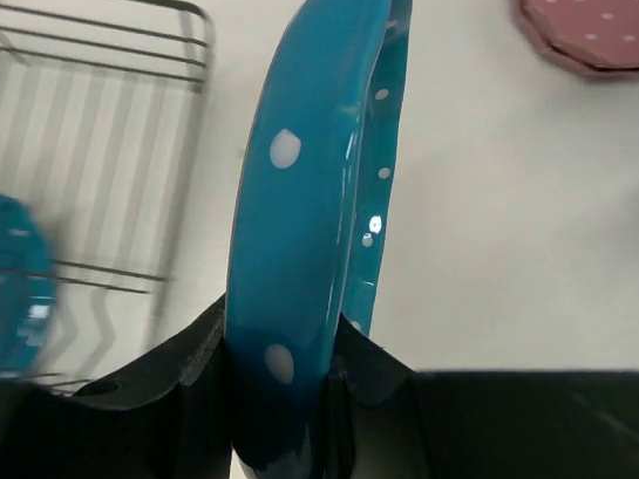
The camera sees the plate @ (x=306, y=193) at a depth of 92 mm.
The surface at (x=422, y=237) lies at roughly 443 mm from the camera.
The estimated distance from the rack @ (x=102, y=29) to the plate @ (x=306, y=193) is 449 mm.
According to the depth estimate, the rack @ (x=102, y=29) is 437 mm from the camera.
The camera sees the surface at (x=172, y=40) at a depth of 435 mm.
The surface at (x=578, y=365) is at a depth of 441 mm.
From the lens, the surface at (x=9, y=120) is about 408 mm away.
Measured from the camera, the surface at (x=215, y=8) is 453 mm away.
